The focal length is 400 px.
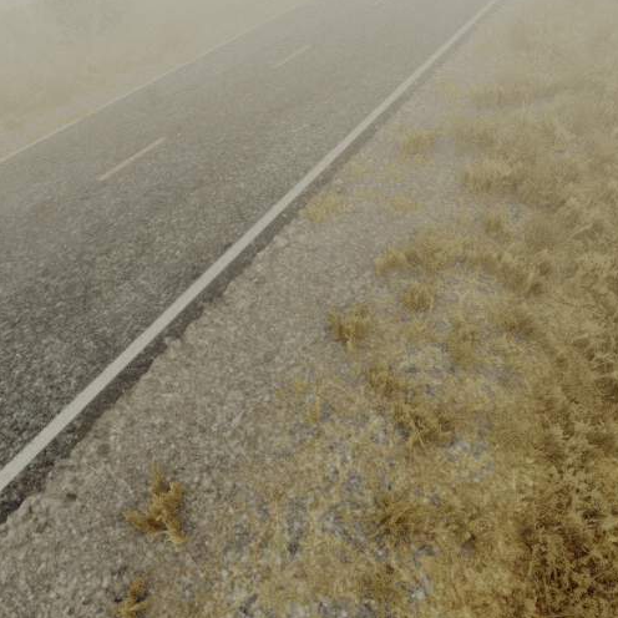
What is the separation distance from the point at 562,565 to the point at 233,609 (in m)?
2.36

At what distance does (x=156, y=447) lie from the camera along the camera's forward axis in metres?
3.94

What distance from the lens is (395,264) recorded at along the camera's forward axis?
5213 mm

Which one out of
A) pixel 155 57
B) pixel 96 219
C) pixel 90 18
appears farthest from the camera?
pixel 90 18

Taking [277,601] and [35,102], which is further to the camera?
[35,102]

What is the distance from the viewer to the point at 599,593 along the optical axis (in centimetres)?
310

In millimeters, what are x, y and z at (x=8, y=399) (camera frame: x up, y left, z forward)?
(-986, 3319, 4188)

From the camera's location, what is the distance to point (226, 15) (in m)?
15.7

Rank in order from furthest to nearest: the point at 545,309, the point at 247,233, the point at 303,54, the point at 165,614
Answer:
the point at 303,54
the point at 247,233
the point at 545,309
the point at 165,614

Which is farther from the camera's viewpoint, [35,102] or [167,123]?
[35,102]

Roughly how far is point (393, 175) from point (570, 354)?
3.73 metres

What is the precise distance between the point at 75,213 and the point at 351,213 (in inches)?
183

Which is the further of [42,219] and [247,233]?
[42,219]

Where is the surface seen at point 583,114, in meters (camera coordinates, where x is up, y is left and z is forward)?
(3.25, -4.50, 6.79)

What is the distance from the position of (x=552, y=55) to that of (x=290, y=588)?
37.3 ft

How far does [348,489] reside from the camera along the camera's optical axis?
359 centimetres

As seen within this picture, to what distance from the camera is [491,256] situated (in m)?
4.99

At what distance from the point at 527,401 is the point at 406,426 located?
49.7 inches

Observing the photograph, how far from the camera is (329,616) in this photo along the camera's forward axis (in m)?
3.05

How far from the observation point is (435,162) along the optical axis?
6.82 meters

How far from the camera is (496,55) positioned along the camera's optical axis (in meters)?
9.64

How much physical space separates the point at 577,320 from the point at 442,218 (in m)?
2.10

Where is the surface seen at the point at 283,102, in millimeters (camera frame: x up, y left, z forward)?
(4609, 590, 8559)
